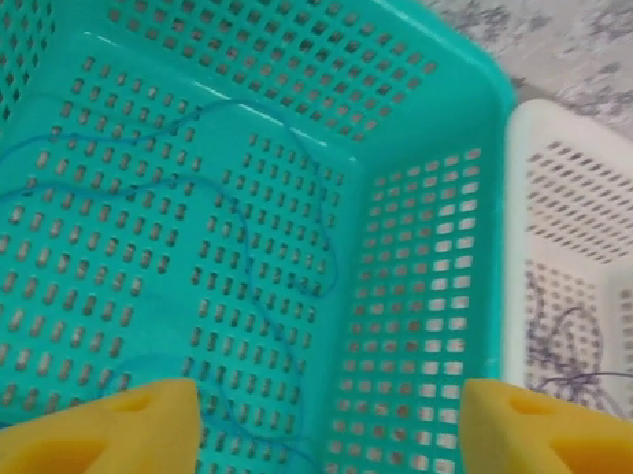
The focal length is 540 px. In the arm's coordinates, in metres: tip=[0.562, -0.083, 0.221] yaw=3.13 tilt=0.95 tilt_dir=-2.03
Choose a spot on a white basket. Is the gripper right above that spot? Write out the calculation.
White basket: at (624, 241)
Going straight down, the gripper lands at: (118, 416)
Gap right in the image: about 0.352 m
Gap up in the image: about 0.127 m
Image right, in the arm's axes = (cos(yaw), sin(yaw)) = (cos(3.13), sin(3.13)) = (-1.000, 0.012)
Image up, in the arm's axes = (-sin(yaw), cos(yaw)) = (-0.012, -1.000)
Move = gap right * image right + gap up * image up = 0.352 * (-1.000, 0.012) + 0.127 * (-0.012, -1.000) = (-0.354, -0.123) m
Target = tip + move = (0.562, -0.083) + (-0.354, -0.123) = (0.208, -0.206) m
Distance to move = sqrt((-0.354)^2 + (-0.123)^2) = 0.375 m
Lined up (within 0.02 m)? 0.375 >= 0.02, so no
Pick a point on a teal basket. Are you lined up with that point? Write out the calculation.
Teal basket: at (106, 8)
Going straight down, the gripper lands at: (118, 416)
Gap right in the image: about -0.038 m
Gap up in the image: about 0.198 m
Image right, in the arm's axes = (cos(yaw), sin(yaw)) = (cos(3.13), sin(3.13)) = (-1.000, 0.012)
Image up, in the arm's axes = (-sin(yaw), cos(yaw)) = (-0.012, -1.000)
Move = gap right * image right + gap up * image up = -0.038 * (-1.000, 0.012) + 0.198 * (-0.012, -1.000) = (0.036, -0.198) m
Target = tip + move = (0.562, -0.083) + (0.036, -0.198) = (0.598, -0.281) m
Distance to move = sqrt(0.036^2 + (-0.198)^2) = 0.201 m
Lined up (within 0.02 m)? 0.201 >= 0.02, so no
